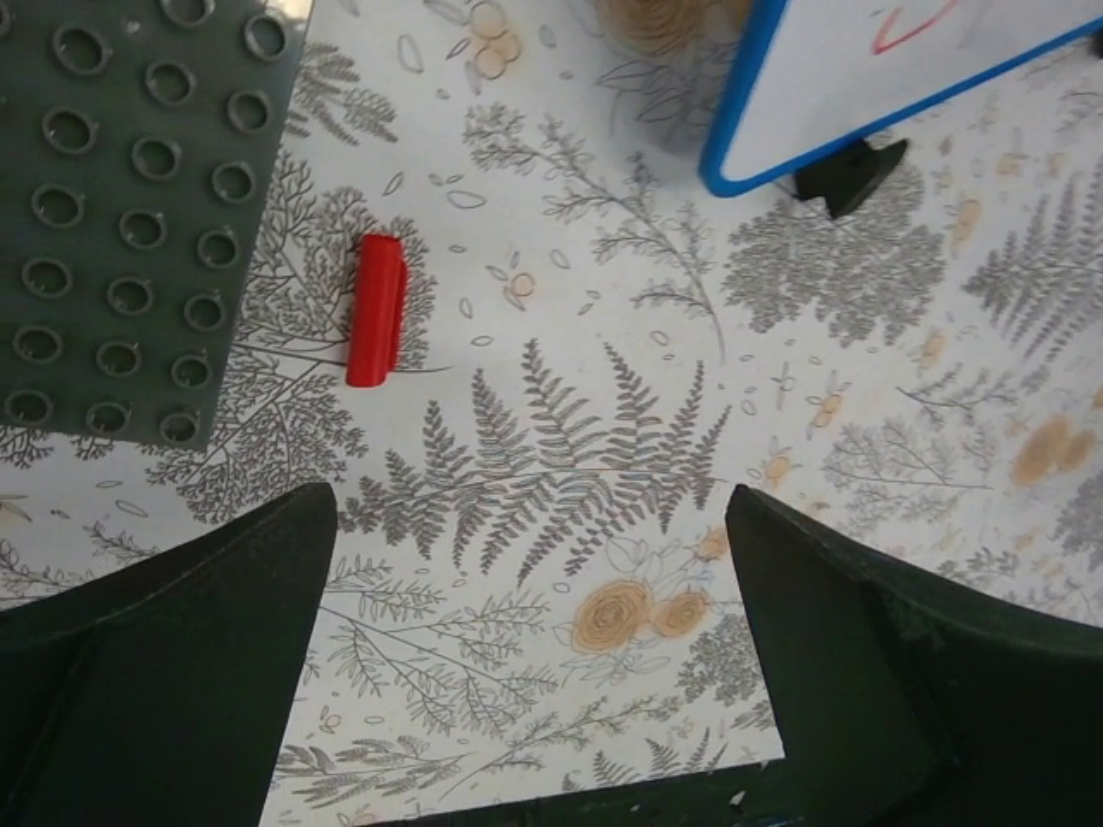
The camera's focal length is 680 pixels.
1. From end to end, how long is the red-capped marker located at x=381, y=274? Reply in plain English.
Looks like 4.1 centimeters.
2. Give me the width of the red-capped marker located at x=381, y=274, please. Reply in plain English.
I'd put it at 1.3 centimeters.
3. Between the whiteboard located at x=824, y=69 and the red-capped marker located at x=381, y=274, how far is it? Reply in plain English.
About 12.4 centimeters.
